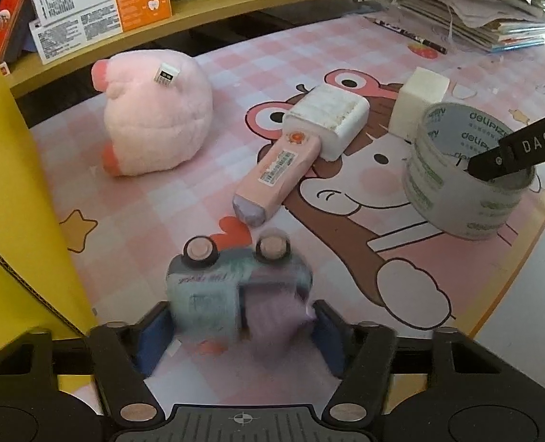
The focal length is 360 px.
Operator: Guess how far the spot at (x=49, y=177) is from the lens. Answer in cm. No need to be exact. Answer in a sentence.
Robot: The estimated depth of the spot at (x=49, y=177) from the camera is 23 cm.
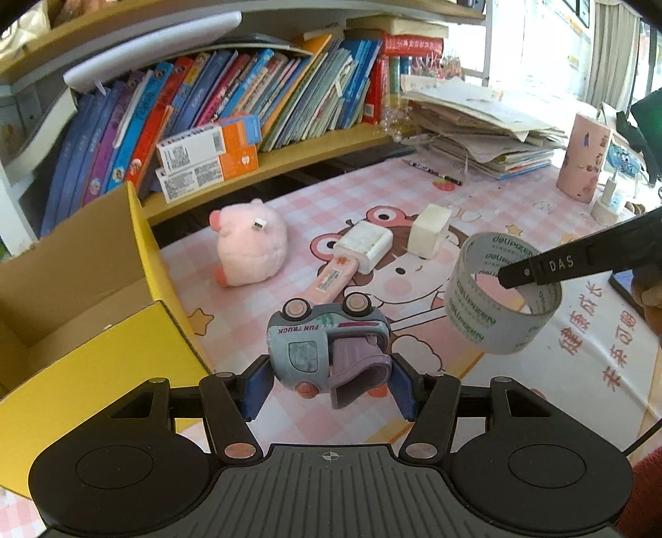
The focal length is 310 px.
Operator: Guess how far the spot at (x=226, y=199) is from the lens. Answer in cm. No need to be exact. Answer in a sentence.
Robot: The estimated depth of the spot at (x=226, y=199) from the camera is 44 cm.
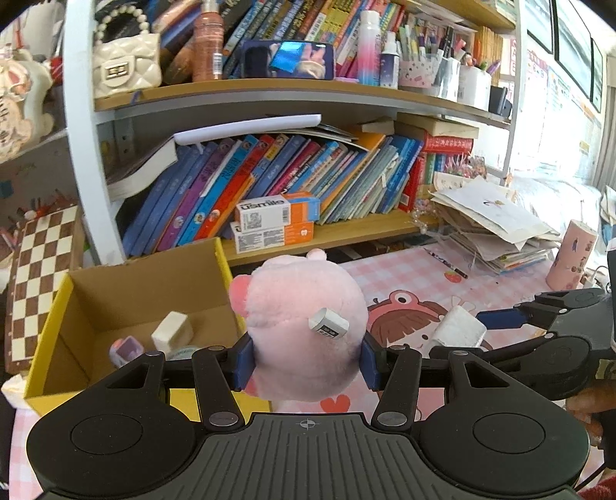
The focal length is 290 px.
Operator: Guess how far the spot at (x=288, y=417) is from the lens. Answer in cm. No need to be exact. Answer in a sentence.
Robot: The estimated depth of the spot at (x=288, y=417) from the camera is 6 cm.
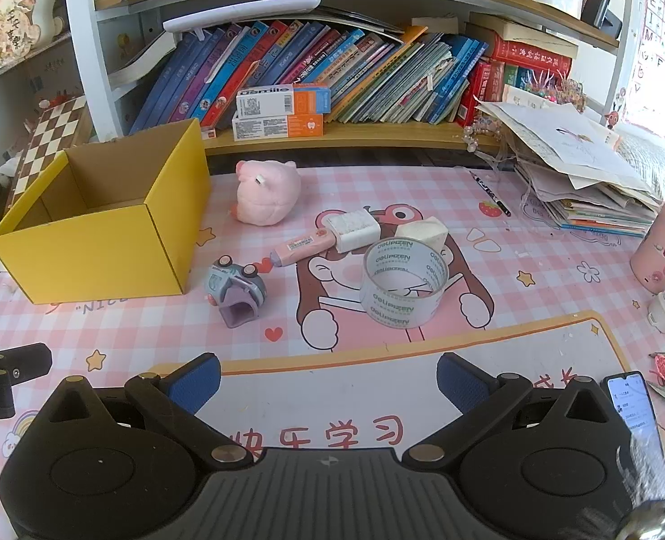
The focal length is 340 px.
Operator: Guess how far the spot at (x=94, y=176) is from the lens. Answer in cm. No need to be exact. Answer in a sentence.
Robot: The estimated depth of the spot at (x=94, y=176) from the camera is 41 cm.
